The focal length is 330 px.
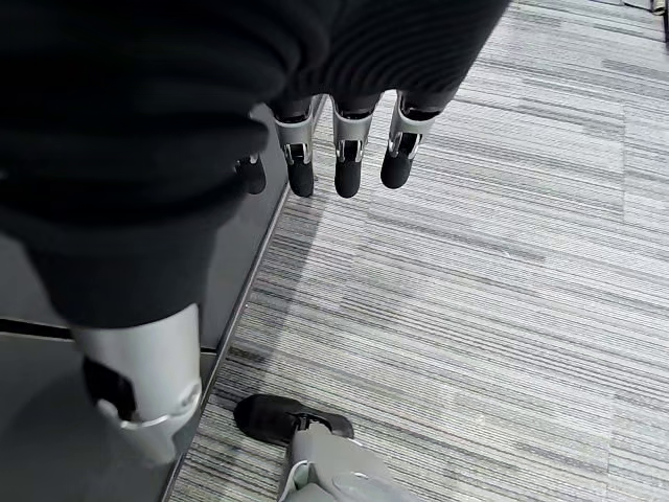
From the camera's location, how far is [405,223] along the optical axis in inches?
25.44

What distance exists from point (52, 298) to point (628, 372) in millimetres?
746

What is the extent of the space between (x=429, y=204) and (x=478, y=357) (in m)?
0.30

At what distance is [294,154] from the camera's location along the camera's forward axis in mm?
166

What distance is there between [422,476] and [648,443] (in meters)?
0.35

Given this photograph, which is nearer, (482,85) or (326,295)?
(326,295)

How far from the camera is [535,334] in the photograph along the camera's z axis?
1.844ft

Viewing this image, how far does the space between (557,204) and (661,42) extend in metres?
0.57

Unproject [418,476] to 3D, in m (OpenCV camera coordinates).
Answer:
(0.155, 0.323, 0.515)

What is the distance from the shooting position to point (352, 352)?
1.867ft

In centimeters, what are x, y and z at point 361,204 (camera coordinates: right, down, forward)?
(8.7, -12.6, 66.7)

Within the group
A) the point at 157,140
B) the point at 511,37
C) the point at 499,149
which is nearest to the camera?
the point at 157,140

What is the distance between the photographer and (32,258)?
0.06 meters

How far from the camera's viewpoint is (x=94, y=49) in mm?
43

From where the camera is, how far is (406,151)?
0.503 ft

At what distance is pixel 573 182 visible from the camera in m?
0.66

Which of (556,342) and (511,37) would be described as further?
(511,37)

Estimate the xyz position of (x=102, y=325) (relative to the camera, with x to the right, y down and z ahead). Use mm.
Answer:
(-42, 11, 65)

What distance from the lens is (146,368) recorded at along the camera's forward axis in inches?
2.95

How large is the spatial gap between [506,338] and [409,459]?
0.838 feet

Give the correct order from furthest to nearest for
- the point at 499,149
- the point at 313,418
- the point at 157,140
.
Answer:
the point at 499,149
the point at 313,418
the point at 157,140

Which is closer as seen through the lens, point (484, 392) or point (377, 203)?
point (484, 392)

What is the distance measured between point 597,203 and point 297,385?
65.8 cm
